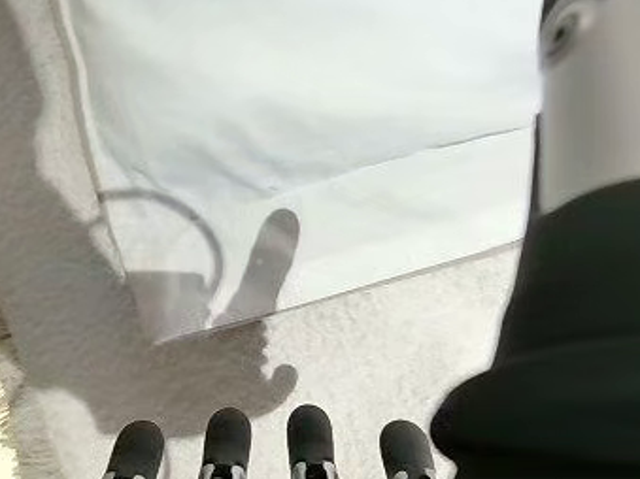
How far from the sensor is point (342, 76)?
0.828 ft

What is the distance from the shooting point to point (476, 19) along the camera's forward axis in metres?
0.275

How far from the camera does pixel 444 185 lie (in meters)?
0.254

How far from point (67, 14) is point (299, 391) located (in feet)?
0.644

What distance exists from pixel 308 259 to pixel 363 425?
3.18 inches

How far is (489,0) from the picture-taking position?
0.914 ft

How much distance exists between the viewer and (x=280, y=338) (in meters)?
0.269

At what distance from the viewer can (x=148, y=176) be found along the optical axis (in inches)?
9.92

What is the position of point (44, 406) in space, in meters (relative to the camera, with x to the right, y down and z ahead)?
(-0.138, 0.083, 0.275)

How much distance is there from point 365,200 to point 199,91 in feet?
0.273

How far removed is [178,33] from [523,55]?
152 mm

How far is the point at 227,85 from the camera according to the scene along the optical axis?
0.245 meters

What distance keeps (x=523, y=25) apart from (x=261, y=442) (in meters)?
0.225

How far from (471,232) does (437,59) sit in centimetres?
7.7

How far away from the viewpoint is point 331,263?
24.9 centimetres

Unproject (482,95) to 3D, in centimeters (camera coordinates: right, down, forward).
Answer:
(6.9, -6.2, 26.7)

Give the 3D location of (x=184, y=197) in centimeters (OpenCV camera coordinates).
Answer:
(-6.0, -1.9, 25.3)

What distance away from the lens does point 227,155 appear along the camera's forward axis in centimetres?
24.8
